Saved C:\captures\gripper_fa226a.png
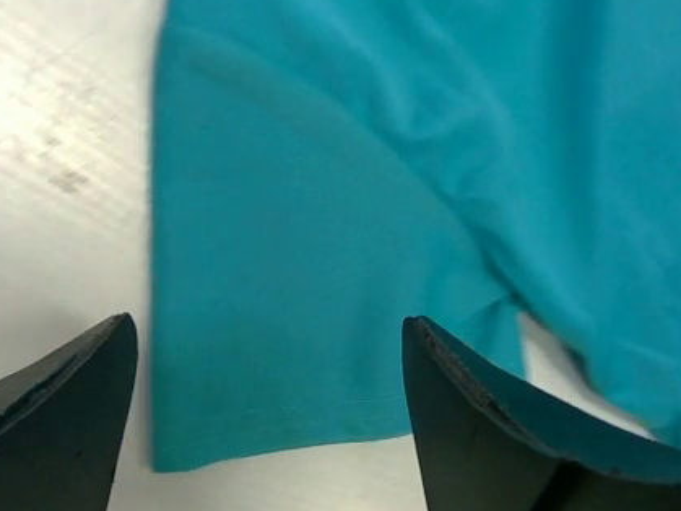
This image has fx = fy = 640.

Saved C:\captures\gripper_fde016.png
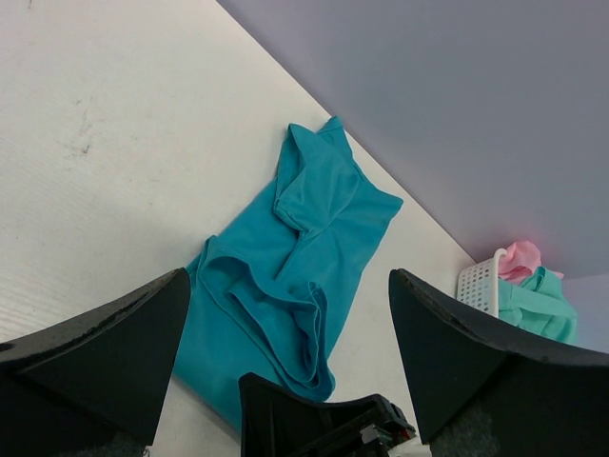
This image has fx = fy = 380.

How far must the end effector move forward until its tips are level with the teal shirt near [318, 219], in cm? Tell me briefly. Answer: 21.7 cm.
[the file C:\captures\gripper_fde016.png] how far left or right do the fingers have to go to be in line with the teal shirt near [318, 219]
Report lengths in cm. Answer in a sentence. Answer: It comes to 2.1 cm to the right.
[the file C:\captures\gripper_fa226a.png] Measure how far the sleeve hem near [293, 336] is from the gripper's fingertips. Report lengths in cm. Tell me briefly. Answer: Estimated at 7.4 cm.
